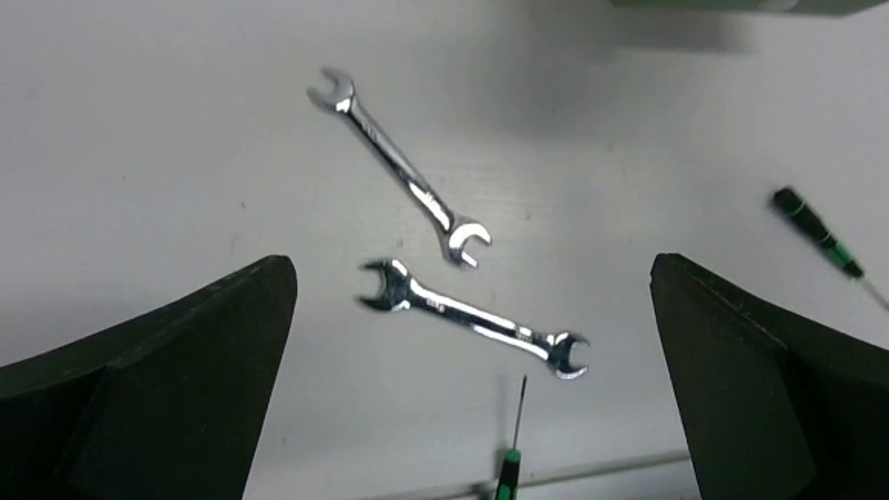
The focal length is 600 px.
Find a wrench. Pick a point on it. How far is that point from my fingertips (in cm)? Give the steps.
Where the fingertips would meet: at (470, 266), depth ≈ 14.9 cm
Wrench: at (454, 229), depth ≈ 36.7 cm
Ahead = object depth - fingertip depth = 36.7 - 14.9 = 21.8 cm
Right of the fingertips ≈ -1.8 cm
Down from the fingertips ≈ 0.2 cm
Total distance = √(ahead² + right² + down²) = √(21.8² + (-1.8)² + 0.2²) = 21.9 cm
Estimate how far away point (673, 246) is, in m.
0.42
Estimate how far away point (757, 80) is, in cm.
45.7
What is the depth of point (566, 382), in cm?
38.2
